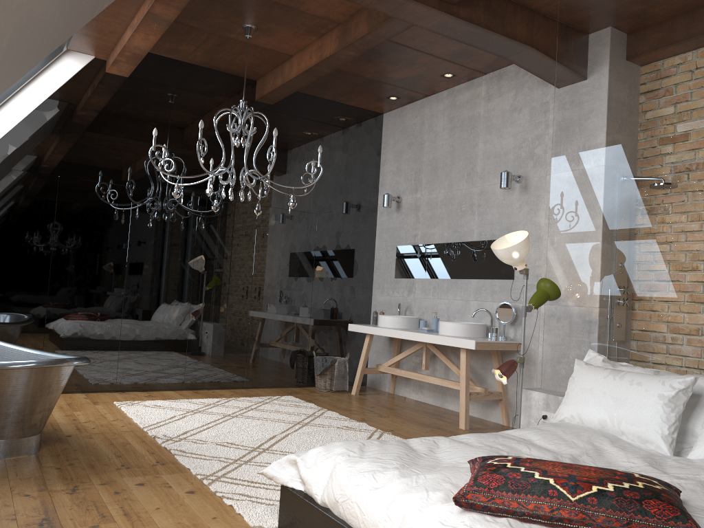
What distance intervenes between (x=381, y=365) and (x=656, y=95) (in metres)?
3.93

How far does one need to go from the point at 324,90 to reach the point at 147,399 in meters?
3.78

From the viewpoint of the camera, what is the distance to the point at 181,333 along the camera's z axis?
20.4 feet

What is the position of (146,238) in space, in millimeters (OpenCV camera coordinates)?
(-2035, -256, 6045)

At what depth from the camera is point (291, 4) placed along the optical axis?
487cm

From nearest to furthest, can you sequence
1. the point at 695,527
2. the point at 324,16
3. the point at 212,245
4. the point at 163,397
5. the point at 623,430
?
the point at 695,527 → the point at 623,430 → the point at 324,16 → the point at 163,397 → the point at 212,245

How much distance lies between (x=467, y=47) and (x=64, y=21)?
11.1 ft

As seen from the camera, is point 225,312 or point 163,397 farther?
point 225,312

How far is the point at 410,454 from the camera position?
264cm

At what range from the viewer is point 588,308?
4124mm

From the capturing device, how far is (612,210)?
403cm

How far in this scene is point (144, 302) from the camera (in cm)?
602

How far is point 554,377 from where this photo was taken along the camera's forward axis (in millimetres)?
4315

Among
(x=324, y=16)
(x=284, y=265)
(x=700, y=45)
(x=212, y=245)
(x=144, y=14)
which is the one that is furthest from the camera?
(x=284, y=265)

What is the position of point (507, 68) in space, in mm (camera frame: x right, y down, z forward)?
(1491, -1873, 5837)

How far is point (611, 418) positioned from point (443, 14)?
2.86 metres

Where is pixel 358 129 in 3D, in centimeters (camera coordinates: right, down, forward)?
(8, -163, 739)

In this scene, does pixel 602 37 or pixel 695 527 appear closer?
pixel 695 527

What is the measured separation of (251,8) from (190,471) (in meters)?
3.61

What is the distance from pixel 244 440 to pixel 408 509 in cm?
236

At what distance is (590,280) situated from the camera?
13.5 ft

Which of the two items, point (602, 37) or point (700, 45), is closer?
point (700, 45)

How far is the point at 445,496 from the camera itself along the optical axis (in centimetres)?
209
